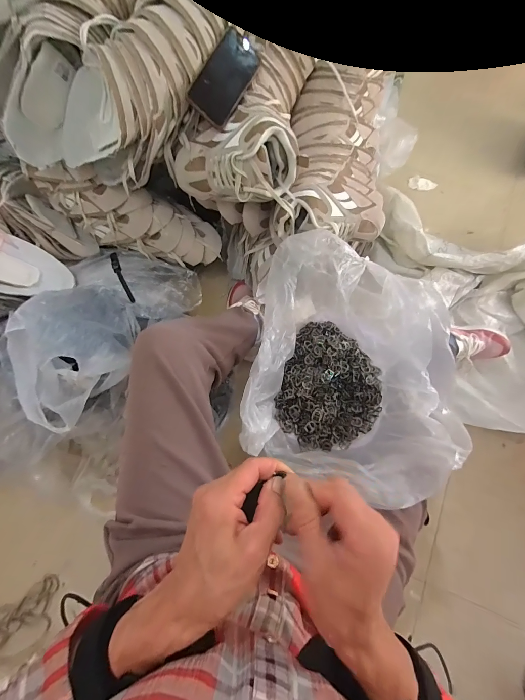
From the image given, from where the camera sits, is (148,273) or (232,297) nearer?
(148,273)

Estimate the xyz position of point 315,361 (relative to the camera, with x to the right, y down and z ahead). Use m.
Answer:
(0.105, 0.024, 0.604)

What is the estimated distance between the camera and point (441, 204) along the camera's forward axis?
42.34 inches

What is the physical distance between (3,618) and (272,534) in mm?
898

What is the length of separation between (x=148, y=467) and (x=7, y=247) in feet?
2.159

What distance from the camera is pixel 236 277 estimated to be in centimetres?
91.3

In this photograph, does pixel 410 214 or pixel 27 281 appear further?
pixel 410 214

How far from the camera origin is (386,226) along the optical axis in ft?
2.809

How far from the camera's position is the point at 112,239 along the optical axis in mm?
759

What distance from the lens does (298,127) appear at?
657 millimetres

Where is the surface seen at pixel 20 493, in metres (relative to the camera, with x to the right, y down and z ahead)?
(-0.579, 0.344, 0.729)

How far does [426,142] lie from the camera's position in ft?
3.625

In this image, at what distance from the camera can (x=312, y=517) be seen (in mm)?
203

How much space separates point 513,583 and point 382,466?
65.2 centimetres

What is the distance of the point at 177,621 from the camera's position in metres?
0.194

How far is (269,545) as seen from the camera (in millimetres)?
209

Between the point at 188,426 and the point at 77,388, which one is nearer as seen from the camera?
the point at 188,426

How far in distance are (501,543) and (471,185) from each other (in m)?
1.120

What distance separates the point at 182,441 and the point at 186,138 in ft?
1.867

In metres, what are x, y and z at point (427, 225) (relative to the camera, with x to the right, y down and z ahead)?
(0.588, -0.444, 1.089)

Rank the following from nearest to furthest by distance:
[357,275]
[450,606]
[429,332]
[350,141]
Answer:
[429,332]
[357,275]
[350,141]
[450,606]

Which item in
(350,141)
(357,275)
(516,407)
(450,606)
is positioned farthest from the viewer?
(516,407)

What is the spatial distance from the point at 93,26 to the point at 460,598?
1410 millimetres
